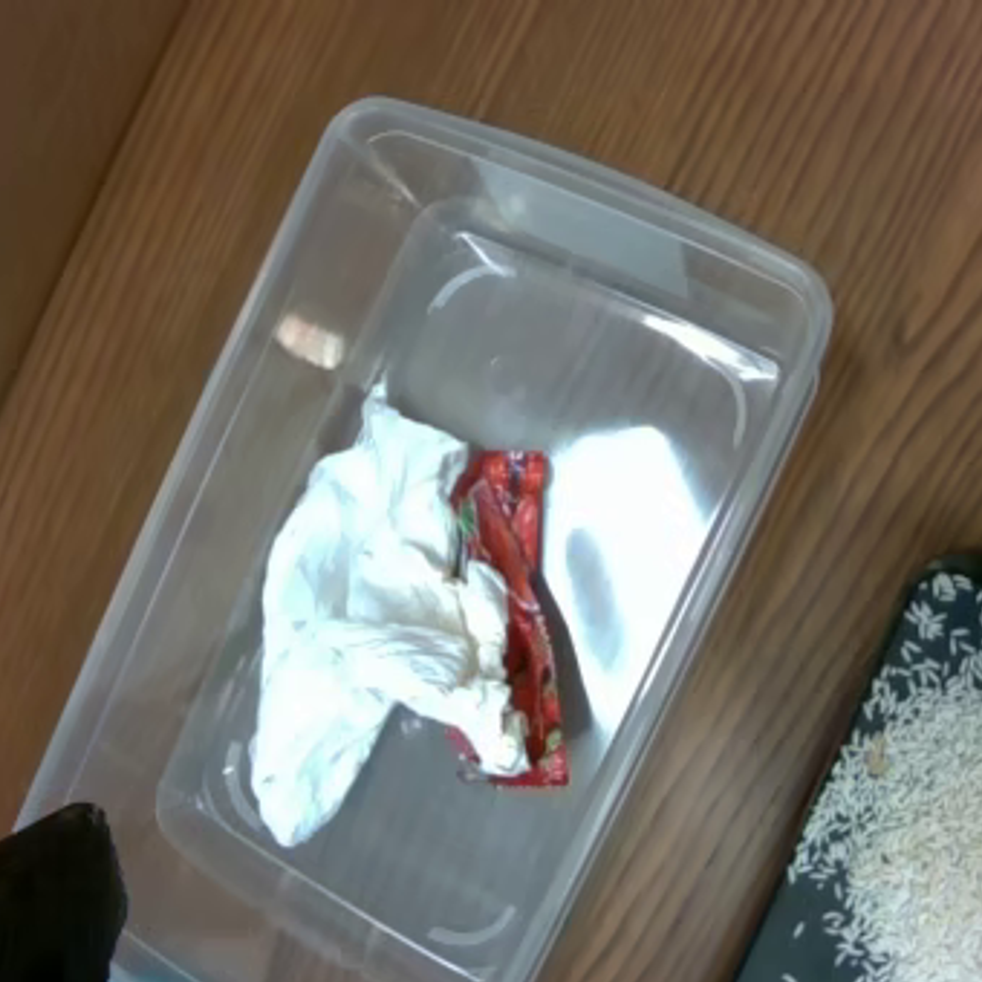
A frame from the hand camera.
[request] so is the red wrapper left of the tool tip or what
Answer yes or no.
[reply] Yes
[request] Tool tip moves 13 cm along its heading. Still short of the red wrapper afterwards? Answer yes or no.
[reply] Yes
